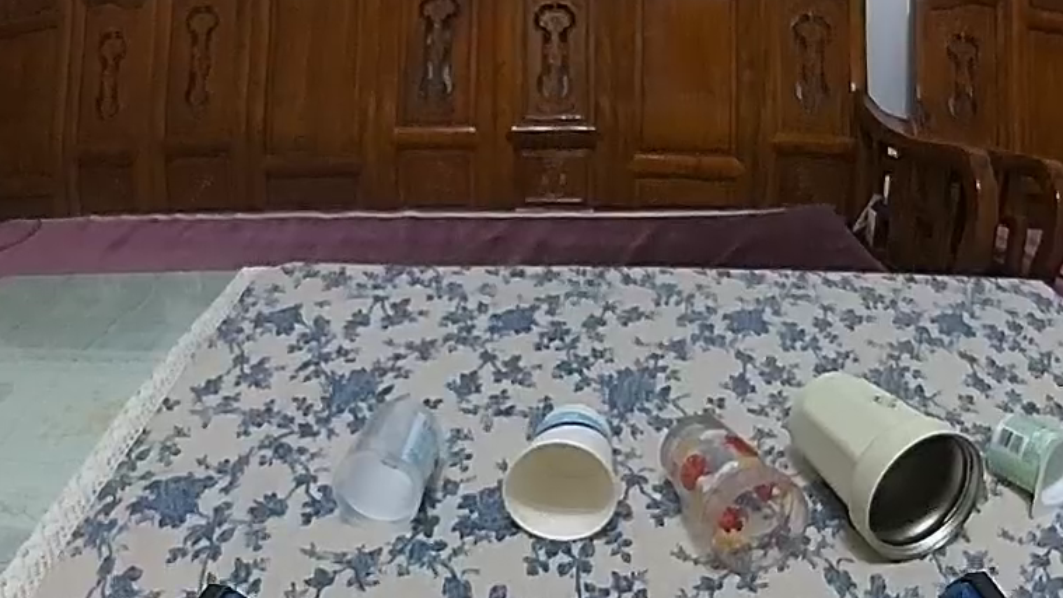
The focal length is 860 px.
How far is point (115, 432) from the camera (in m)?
0.625
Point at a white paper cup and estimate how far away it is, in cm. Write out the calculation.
Pixel: (559, 475)
Edge pixels: (527, 447), (616, 511)
Span in pixels = √((616 − 527)² + (511 − 447)²) = 110 px
Real span ≈ 6.8 cm
Distance from the camera = focal length × real span / span in pixels = 860 × 6.8 / 110 = 53.2 cm
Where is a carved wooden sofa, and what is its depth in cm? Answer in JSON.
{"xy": [377, 95], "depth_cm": 154.8}
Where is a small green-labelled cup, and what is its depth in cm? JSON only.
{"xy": [1037, 455], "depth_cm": 55.7}
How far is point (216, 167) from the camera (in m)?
1.561
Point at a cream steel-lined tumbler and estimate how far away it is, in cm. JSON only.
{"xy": [885, 464], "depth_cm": 49.1}
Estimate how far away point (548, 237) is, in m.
1.416
